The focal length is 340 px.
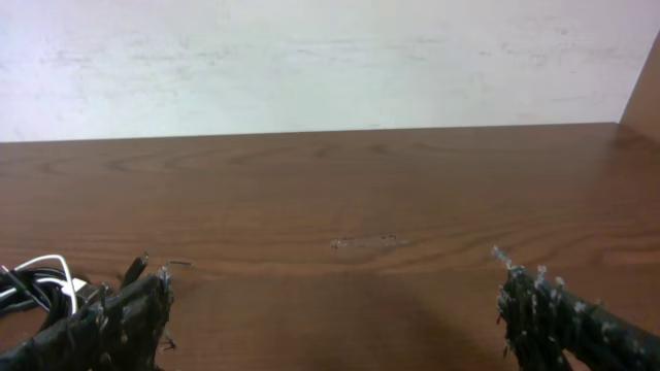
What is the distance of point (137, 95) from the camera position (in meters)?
0.582

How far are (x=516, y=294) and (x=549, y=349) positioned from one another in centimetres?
1.5

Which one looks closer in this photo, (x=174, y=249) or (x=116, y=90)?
(x=174, y=249)

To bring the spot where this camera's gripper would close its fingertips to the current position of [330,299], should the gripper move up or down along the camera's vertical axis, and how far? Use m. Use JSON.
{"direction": "down", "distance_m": 0.067}

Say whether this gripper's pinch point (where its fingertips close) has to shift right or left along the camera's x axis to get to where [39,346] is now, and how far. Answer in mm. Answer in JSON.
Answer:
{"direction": "left", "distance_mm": 48}

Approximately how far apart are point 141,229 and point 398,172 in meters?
0.340

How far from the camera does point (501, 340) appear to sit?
10.21 inches

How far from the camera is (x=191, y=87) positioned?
1.887 ft

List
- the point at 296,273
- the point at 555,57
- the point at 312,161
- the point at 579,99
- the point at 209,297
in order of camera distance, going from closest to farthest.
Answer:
the point at 209,297 < the point at 296,273 < the point at 312,161 < the point at 555,57 < the point at 579,99

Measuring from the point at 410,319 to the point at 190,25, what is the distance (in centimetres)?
52.5

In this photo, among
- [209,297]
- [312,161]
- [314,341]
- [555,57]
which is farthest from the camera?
[555,57]

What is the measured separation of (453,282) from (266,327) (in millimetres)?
172

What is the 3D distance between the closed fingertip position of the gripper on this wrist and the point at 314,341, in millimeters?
190

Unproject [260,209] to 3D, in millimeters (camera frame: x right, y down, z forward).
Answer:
(-82, 32, 414)

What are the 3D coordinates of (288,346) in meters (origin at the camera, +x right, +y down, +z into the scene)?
(-0.030, 0.127, 0.259)

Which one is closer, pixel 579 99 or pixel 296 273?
pixel 296 273

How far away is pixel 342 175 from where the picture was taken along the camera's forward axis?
0.481m

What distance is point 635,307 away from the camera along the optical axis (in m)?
0.280

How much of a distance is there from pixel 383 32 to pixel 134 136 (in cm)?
48.2

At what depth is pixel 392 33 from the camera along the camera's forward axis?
534 millimetres

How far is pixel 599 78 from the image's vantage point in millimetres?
575

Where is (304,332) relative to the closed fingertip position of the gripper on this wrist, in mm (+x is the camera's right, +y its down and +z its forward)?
(-18, 85, 175)

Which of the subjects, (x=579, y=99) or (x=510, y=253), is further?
(x=579, y=99)

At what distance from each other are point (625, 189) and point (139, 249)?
59.8cm

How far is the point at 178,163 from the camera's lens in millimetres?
525

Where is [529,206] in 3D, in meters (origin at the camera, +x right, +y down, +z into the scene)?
(0.247, 0.027, 0.406)

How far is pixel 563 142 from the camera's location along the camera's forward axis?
0.551 meters
